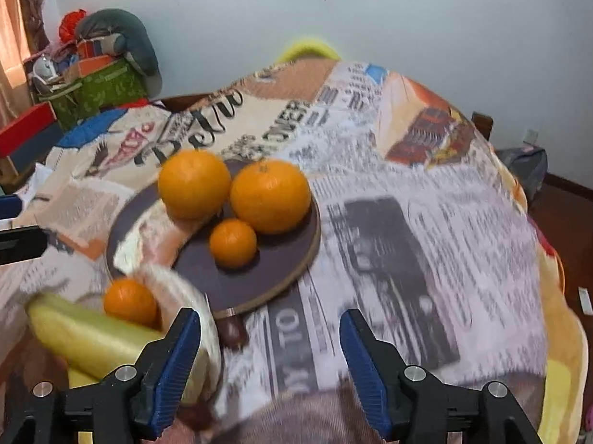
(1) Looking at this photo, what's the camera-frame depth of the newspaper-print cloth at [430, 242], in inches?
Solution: 9.3
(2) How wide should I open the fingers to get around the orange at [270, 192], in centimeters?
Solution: 6.4
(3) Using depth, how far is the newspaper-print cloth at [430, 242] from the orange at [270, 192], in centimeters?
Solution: 14.7
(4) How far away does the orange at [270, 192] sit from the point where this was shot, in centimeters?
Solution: 22.2
